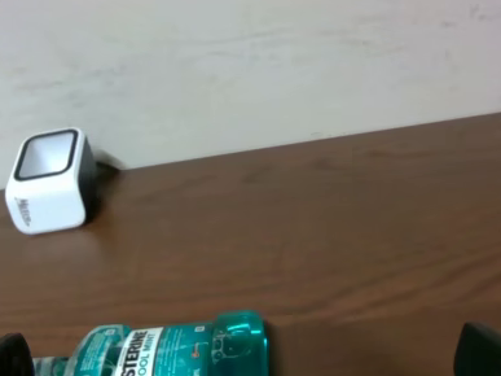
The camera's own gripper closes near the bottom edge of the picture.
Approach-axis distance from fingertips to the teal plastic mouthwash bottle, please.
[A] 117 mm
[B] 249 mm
[A]

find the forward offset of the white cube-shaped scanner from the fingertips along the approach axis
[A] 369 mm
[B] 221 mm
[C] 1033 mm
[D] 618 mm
[A]

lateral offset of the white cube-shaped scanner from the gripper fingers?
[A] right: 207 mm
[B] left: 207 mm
[B]

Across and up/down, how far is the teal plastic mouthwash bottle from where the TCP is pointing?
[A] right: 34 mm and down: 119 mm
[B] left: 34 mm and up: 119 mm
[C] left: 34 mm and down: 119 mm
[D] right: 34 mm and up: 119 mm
[C]

